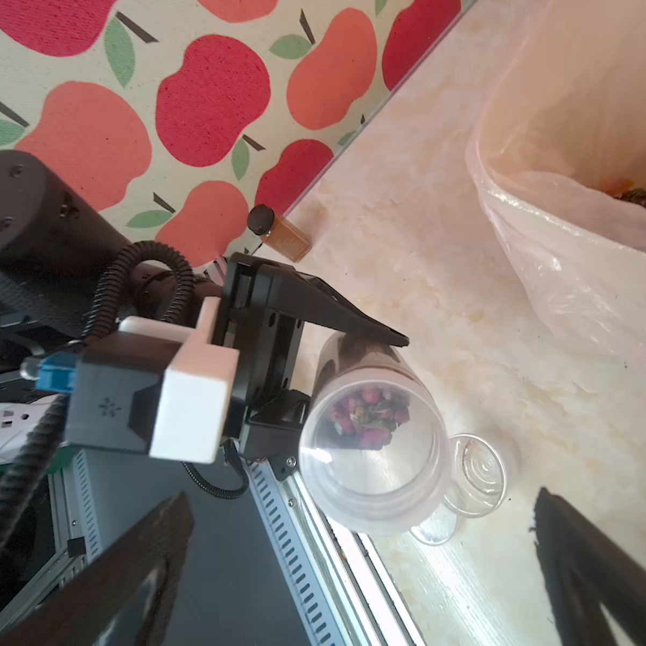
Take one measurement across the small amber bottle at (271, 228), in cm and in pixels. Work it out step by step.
Physical span: about 11.0 cm
Endpoints: (249, 212), (305, 253)
Apparent span = sqrt((305 - 249)^2 + (253 - 212)^2) = 69 px
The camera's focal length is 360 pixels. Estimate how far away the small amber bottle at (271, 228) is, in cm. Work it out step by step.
Depth = focal length * physical span / apparent span = 360 * 11.0 / 69 = 57.4 cm
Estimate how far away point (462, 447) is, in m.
0.43
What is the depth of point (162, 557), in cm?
8.9
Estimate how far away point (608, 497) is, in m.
0.36
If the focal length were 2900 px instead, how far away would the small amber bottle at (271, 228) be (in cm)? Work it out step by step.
Depth = focal length * physical span / apparent span = 2900 * 11.0 / 69 = 462.3 cm
